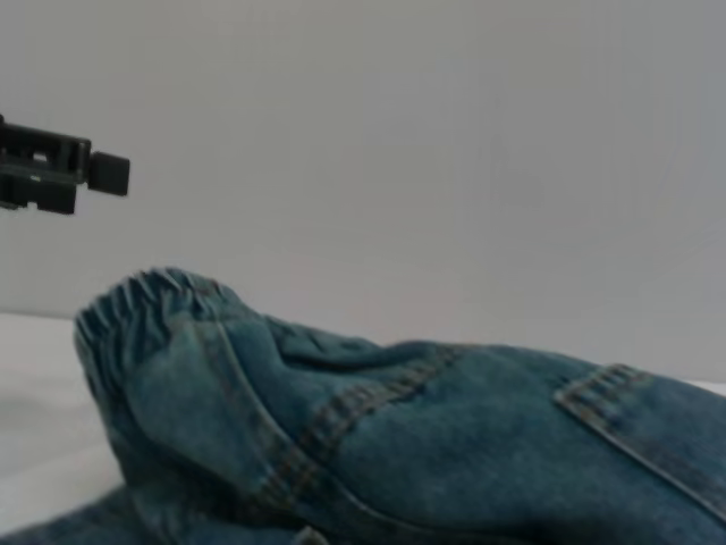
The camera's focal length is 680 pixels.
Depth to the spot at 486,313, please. 0.470 m
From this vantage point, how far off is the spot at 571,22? 0.384 m
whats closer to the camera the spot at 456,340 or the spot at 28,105 The spot at 456,340
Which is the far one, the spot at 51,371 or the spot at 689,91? The spot at 51,371
